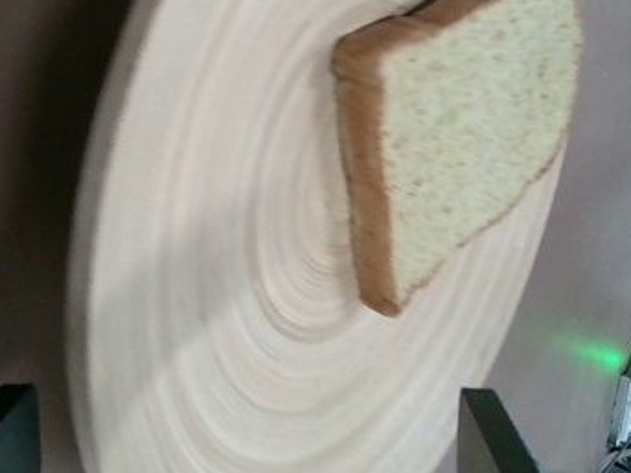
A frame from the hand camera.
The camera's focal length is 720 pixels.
Judging by the wrist camera, the tool tip reaches alignment with the bread at (457, 87) by moving up.
The bread at (457, 87) is positioned to the gripper's right.
